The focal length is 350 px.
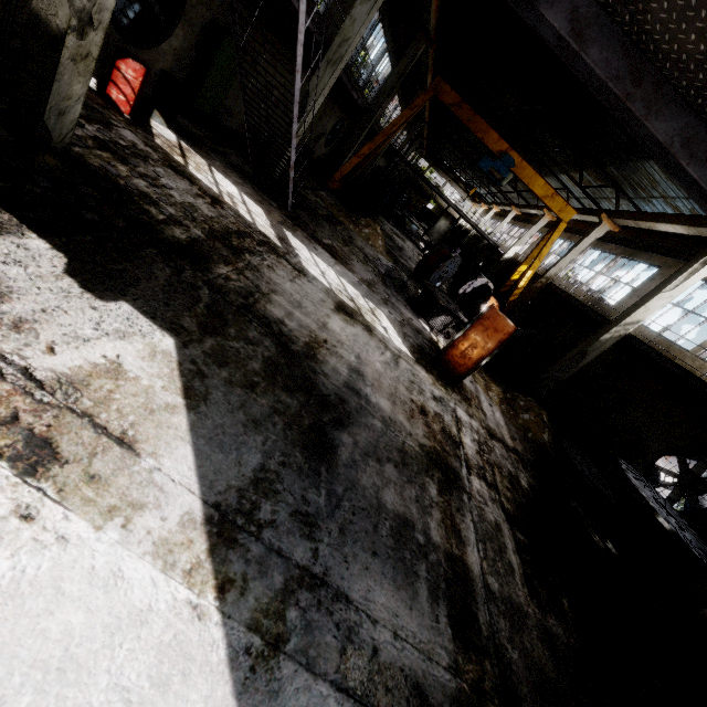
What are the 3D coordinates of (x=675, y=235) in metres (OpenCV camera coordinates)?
(15.84, -5.79, 17.39)

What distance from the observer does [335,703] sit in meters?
2.46

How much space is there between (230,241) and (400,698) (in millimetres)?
6634

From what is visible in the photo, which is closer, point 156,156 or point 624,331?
point 156,156

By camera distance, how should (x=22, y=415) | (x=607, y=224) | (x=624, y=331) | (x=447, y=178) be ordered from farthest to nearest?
(x=447, y=178) → (x=607, y=224) → (x=624, y=331) → (x=22, y=415)

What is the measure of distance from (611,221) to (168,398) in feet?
70.2

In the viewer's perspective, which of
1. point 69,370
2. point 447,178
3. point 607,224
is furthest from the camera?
point 447,178

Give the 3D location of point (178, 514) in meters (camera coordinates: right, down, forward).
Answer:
(-1.32, 1.21, 2.66)

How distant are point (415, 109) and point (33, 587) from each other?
20132mm

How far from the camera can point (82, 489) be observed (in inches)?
93.5

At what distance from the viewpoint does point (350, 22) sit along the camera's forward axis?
32.3 feet

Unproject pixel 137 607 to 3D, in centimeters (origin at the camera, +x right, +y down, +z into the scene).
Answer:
(-131, 154, 214)

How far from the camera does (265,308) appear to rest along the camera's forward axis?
18.5ft

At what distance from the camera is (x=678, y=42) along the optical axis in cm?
171

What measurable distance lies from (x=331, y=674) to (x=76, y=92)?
694 centimetres

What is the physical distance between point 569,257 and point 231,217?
700 inches

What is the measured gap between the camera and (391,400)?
20.6ft

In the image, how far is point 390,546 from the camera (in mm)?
3826

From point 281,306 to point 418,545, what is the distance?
13.5 ft

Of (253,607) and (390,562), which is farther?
(390,562)

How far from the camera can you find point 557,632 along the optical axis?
15.4 ft

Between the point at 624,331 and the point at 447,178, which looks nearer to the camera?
the point at 624,331

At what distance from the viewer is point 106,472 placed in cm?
254
